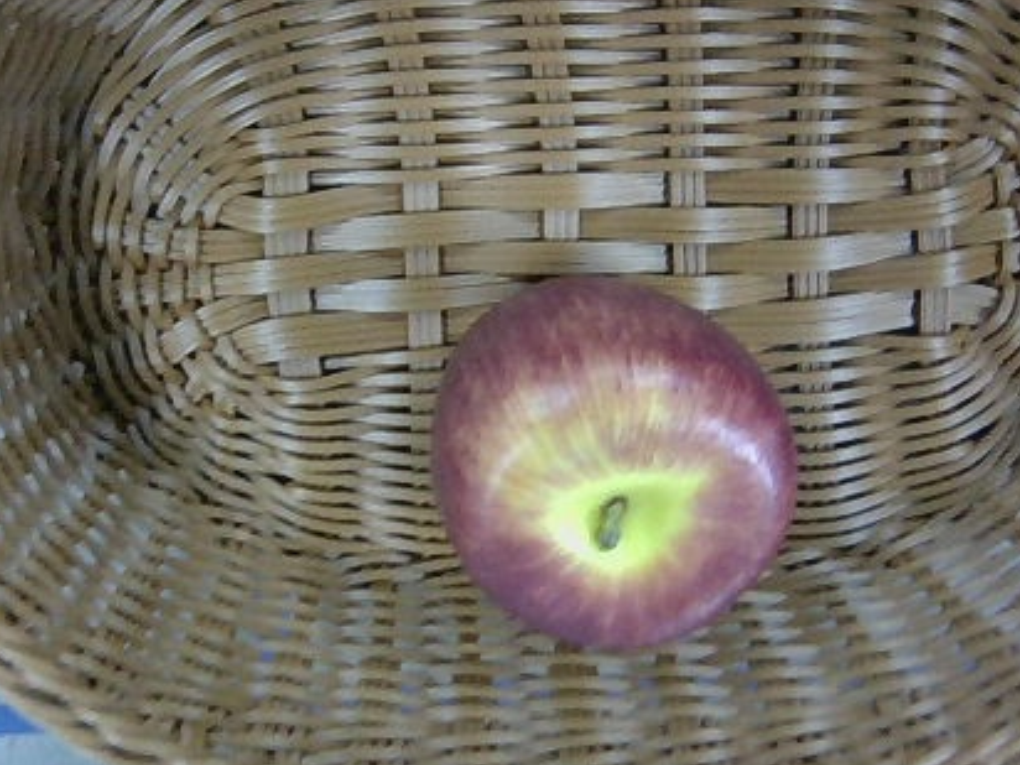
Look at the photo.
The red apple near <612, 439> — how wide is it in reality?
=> 7.6 cm
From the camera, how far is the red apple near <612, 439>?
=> 23.4 cm
